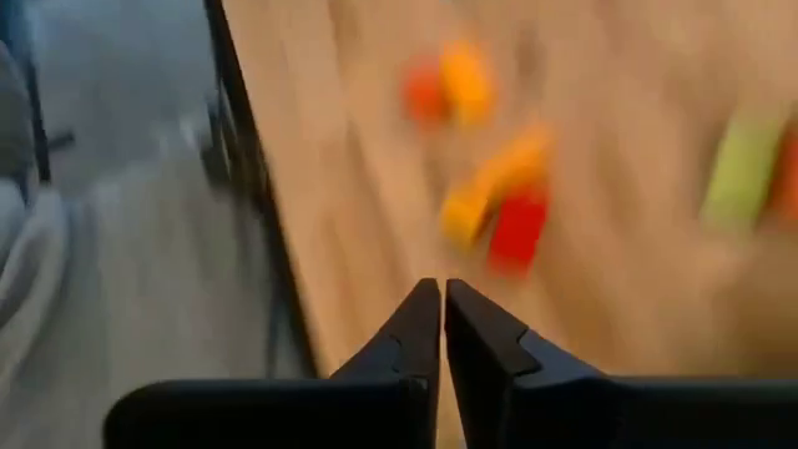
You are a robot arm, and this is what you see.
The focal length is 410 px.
<question>Moving forward 30 cm along where it's aimed, does the hand stay short of the red block @ 521,212?</question>
<answer>No</answer>
<question>Left or right: which way must the jaws travel to line up with the red block @ 521,212?</question>
<answer>right</answer>
